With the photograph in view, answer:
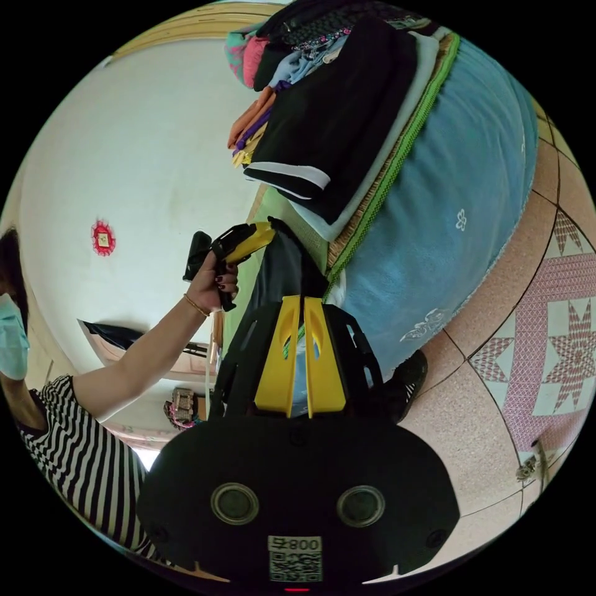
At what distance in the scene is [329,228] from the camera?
0.776 feet

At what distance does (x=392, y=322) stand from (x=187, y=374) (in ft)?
12.61

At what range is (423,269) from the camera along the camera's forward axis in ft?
0.72

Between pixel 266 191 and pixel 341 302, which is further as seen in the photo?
pixel 266 191

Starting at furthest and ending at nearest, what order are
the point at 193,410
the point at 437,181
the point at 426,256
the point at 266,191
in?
the point at 193,410 → the point at 266,191 → the point at 426,256 → the point at 437,181

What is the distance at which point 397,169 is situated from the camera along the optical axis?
16.4 centimetres

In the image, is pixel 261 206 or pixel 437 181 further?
pixel 261 206

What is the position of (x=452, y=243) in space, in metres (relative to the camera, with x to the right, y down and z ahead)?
(0.213, -0.085, 0.184)

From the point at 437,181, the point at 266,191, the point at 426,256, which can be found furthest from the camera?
the point at 266,191

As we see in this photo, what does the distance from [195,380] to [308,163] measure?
3868 mm

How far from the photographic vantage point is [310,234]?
0.33 meters

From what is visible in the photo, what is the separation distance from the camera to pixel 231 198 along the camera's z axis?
1.24m

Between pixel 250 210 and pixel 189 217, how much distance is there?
1.785 ft

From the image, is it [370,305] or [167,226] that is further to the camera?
[167,226]

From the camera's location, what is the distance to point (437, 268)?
217 mm

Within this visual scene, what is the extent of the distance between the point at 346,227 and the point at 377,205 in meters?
0.06

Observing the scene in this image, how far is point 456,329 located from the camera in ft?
2.03

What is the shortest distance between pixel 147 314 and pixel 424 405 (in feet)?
9.06

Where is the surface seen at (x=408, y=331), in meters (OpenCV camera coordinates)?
(0.226, 0.059, 0.327)

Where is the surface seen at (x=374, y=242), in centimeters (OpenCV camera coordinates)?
(10.0, -8.3, 22.1)

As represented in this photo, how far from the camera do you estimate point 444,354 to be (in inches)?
25.78

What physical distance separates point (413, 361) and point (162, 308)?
2424 mm

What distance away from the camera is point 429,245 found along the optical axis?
0.646ft
